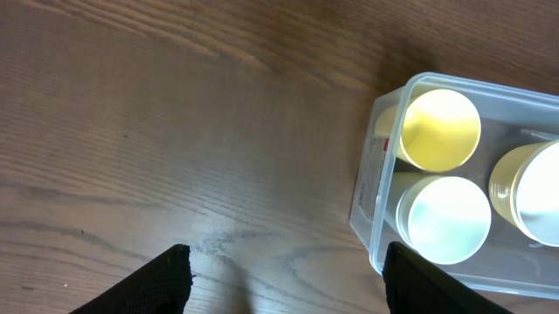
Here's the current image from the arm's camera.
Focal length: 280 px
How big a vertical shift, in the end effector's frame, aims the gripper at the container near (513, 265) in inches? down by 8.8 inches
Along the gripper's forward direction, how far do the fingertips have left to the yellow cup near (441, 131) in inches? about 8.2 inches
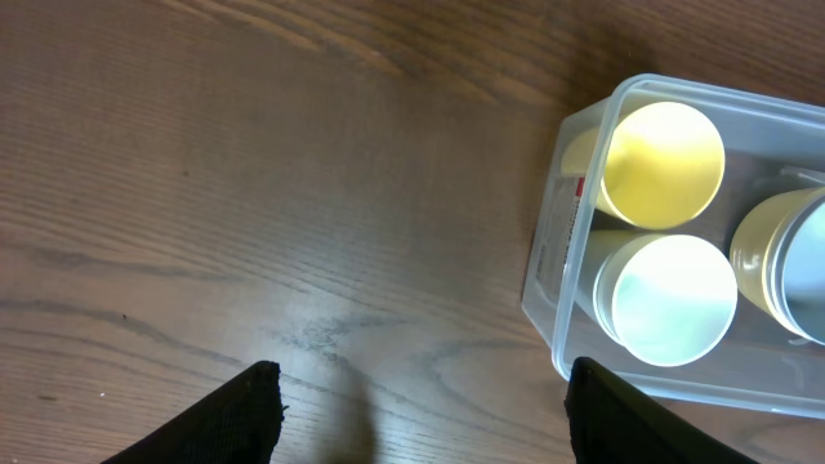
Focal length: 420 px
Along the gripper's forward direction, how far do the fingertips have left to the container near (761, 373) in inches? about 8.3 inches
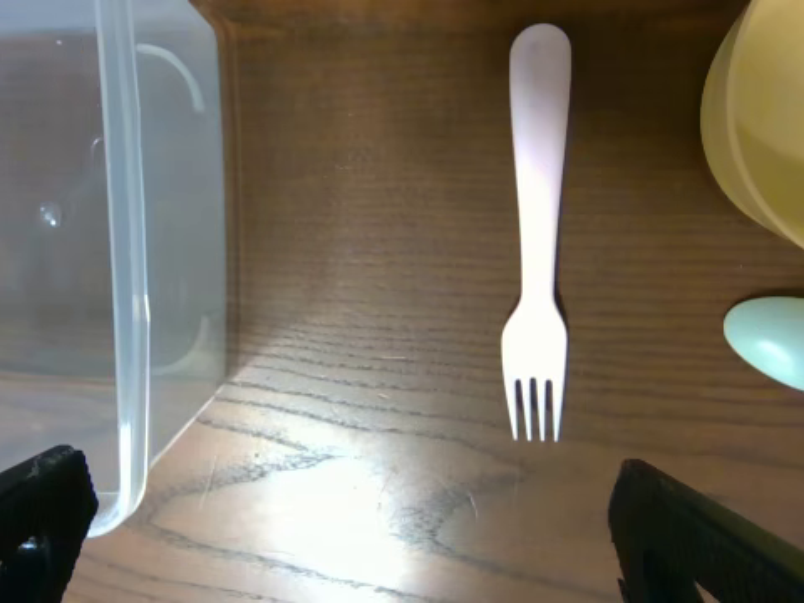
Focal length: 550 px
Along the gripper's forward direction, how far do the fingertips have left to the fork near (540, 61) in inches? about 6.0 inches
